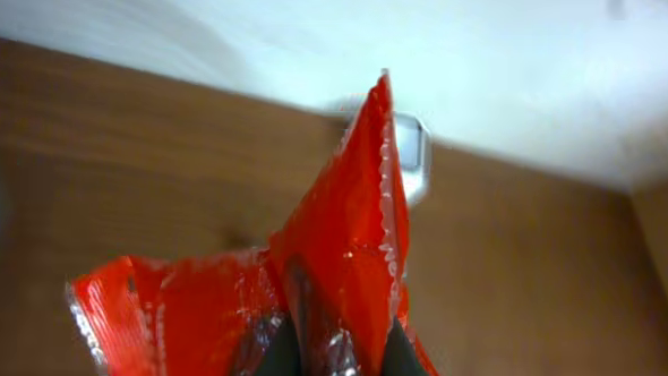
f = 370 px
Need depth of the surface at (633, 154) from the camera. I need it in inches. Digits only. 29.0
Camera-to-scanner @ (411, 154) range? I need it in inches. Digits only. 22.0
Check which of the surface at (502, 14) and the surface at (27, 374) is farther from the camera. surface at (502, 14)
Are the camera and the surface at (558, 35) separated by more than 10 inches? Yes.
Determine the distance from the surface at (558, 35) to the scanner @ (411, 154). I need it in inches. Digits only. 9.7
